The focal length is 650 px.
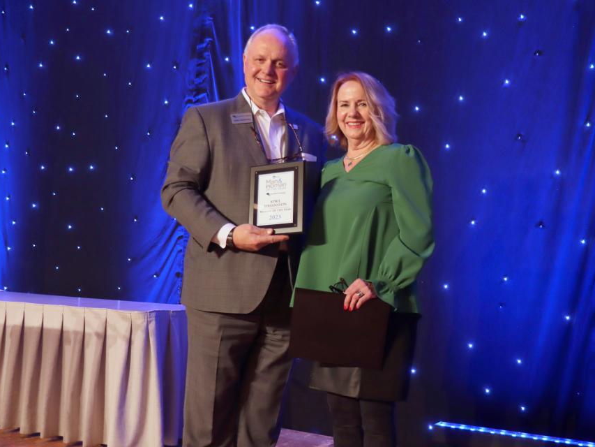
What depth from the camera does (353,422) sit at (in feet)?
5.82

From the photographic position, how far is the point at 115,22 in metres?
3.90

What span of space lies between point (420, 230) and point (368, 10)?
1673 mm

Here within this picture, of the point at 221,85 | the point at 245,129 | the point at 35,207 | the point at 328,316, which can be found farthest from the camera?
the point at 35,207

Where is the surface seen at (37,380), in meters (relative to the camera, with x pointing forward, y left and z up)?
(2.94, 1.17, -0.71)

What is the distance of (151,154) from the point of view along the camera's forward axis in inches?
146

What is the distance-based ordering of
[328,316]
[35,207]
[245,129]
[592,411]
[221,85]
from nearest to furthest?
[328,316]
[245,129]
[592,411]
[221,85]
[35,207]

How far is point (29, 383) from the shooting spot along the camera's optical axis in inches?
114

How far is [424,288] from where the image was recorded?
294 cm

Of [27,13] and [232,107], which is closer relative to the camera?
[232,107]

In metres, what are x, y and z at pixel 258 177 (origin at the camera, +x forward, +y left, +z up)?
(1.90, 0.11, 0.13)

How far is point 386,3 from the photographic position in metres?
3.03

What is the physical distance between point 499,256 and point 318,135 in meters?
1.06

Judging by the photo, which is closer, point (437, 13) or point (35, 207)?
point (437, 13)

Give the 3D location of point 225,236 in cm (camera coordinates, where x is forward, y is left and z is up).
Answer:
(192, 21, -4)

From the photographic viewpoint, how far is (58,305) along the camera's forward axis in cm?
288

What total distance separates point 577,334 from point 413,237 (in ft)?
4.15

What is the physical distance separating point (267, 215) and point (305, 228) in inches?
4.6

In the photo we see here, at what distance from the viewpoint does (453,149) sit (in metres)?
2.89

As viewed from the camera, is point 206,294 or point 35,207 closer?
point 206,294

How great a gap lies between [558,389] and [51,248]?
3063 millimetres

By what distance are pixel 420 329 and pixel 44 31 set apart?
9.99ft

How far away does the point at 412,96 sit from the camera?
297cm
